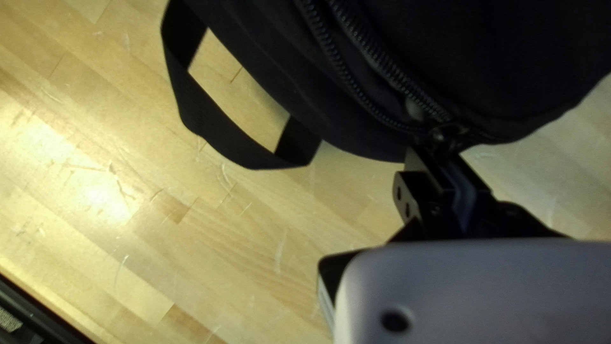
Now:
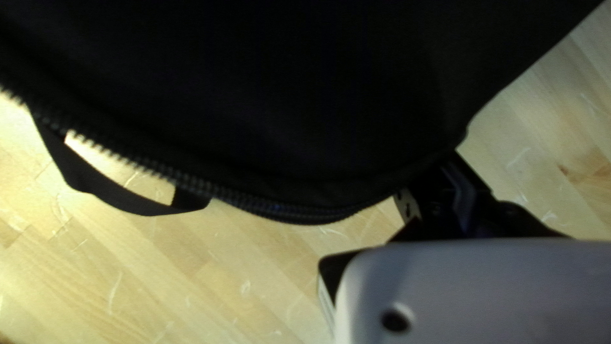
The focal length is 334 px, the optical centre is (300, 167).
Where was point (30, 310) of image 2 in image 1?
[203, 280]
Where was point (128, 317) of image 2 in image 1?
[297, 273]
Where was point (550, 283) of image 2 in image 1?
on the gripper
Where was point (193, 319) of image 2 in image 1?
hidden
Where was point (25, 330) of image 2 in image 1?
[201, 301]
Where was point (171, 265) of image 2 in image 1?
[333, 215]
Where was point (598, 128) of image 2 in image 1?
out of view
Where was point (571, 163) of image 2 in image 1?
out of view
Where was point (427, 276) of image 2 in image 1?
on the gripper
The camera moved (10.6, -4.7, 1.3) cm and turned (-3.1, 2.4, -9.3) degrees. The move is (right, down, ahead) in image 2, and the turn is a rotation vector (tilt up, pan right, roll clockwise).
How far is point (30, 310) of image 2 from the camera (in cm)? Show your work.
Same point in image 1: (203, 280)
Lens distortion: small
With the camera's turn undone = (203, 280) rotated by (3.1, -2.4, 9.3) degrees = (174, 244)
Disparity in x = 174 - 30 = 144 px
Pixels from centre = 174 - 300 = -126 px
Depth = (focal length * move right - pixels from centre * move ahead) / disparity = (334 * 10.6 - (-126) * 1.3) / 144 = (3540.4 - (-163.8)) / 144 = 3704.2 / 144 = 25.7 cm
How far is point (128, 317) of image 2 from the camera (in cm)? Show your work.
Same point in image 1: (297, 273)
Lens distortion: small
With the camera's turn undone = (297, 273) rotated by (3.1, -2.4, 9.3) degrees = (268, 251)
Disparity in x = 268 - 128 = 140 px
Pixels from centre = 268 - 300 = -32 px
Depth = (focal length * move right - pixels from centre * move ahead) / disparity = (334 * 10.6 - (-32) * 1.3) / 140 = (3540.4 - (-41.6)) / 140 = 3582 / 140 = 25.6 cm
